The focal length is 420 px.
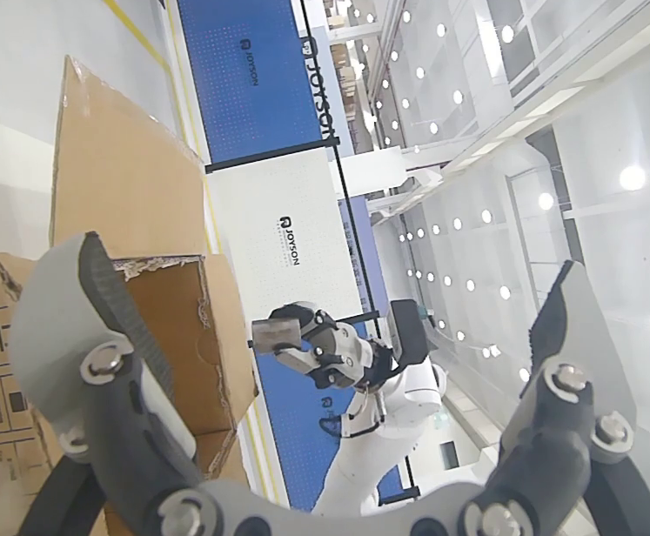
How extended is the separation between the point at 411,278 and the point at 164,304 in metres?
7.00

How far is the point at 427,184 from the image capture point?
6.68 metres

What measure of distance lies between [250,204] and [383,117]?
424.5cm

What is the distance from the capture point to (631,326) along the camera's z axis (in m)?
4.61

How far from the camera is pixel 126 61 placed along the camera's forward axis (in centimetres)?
233.1

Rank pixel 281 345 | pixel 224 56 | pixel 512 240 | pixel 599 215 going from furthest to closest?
1. pixel 512 240
2. pixel 599 215
3. pixel 224 56
4. pixel 281 345

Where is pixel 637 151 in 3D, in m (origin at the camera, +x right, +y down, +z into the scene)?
(3.344, -1.236, 4.135)

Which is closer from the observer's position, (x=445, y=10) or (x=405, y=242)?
(x=445, y=10)

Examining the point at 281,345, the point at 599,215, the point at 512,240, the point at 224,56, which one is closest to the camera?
the point at 281,345

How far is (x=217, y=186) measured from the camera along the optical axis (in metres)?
3.27

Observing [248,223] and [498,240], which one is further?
[498,240]

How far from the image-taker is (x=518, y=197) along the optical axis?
19.238 feet

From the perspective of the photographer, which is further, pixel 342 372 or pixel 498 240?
pixel 498 240

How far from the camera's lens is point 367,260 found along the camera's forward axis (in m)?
3.58

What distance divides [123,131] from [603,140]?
18.381 feet

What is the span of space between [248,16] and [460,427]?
6.19 meters

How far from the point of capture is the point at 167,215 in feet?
1.22

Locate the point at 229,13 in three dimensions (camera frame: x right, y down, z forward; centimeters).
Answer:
(-74.7, -197.3, 312.6)

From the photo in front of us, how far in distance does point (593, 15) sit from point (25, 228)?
541.1cm

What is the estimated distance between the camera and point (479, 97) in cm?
553.5

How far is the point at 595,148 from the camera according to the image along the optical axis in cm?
463.9

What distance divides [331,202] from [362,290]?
33.14 inches

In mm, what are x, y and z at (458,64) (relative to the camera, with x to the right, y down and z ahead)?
(1967, -3004, 5875)
